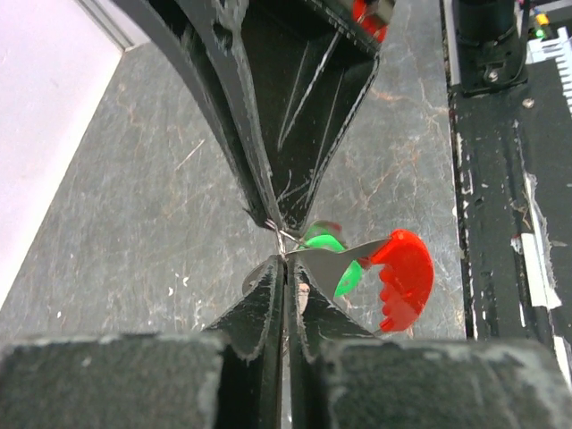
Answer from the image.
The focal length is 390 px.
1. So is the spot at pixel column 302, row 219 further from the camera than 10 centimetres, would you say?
yes
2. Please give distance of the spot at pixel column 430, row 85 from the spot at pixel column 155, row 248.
~43.3 centimetres
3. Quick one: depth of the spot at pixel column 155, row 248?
~55.2 centimetres
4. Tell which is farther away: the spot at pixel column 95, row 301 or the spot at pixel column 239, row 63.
the spot at pixel column 95, row 301
